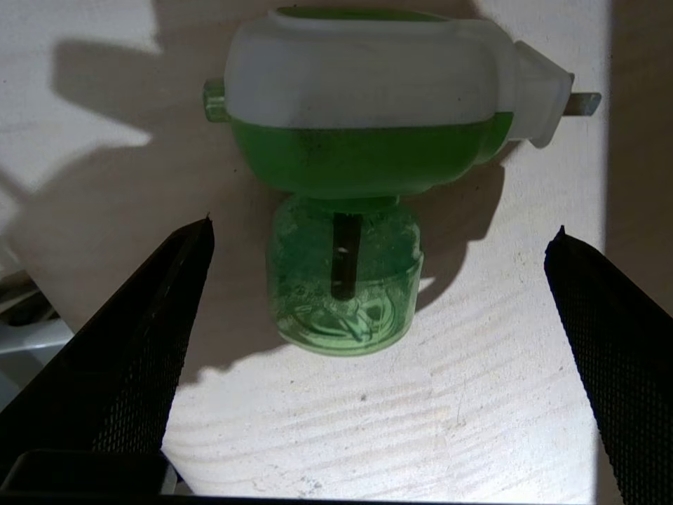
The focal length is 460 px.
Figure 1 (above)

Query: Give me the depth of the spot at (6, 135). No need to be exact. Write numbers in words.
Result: Five inches
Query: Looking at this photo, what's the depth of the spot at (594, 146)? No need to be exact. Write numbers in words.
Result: Six inches
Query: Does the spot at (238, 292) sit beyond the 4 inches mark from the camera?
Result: Yes
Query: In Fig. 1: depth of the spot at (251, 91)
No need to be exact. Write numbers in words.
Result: Four inches
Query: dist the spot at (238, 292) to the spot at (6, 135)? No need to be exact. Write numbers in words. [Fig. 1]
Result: Three inches
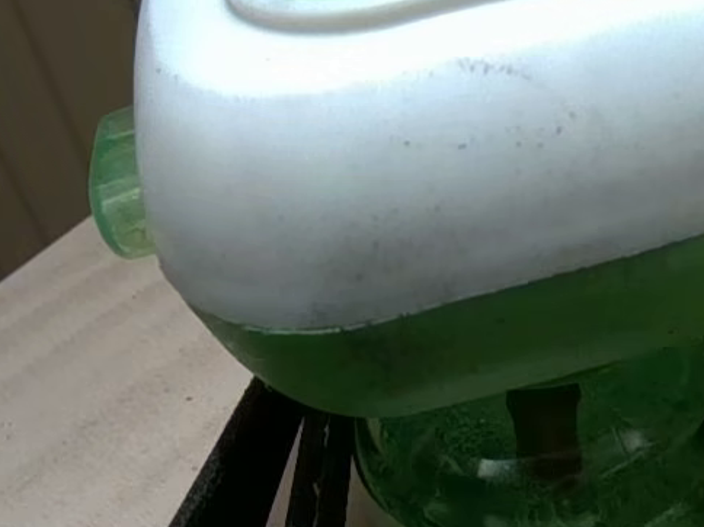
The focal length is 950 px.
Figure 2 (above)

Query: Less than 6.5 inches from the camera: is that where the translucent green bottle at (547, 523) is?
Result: Yes
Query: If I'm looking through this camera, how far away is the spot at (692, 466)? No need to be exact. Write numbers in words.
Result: Four inches
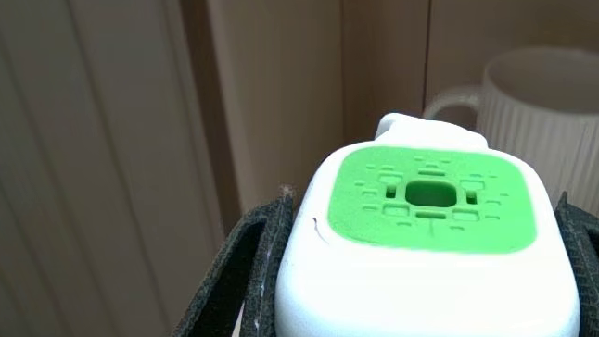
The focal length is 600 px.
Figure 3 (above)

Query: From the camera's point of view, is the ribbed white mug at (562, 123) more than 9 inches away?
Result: Yes
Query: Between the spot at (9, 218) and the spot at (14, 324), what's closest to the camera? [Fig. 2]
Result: The spot at (14, 324)
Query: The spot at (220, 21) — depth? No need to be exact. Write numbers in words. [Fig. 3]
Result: Twelve inches
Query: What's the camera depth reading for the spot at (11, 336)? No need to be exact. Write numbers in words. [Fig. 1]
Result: Twenty-eight inches
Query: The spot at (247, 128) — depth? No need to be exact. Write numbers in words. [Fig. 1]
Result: Four inches
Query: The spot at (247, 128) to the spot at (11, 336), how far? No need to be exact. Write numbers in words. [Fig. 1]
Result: Thirty-two inches
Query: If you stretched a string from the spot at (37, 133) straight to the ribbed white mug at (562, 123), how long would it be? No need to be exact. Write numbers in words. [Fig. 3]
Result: Twenty-six inches
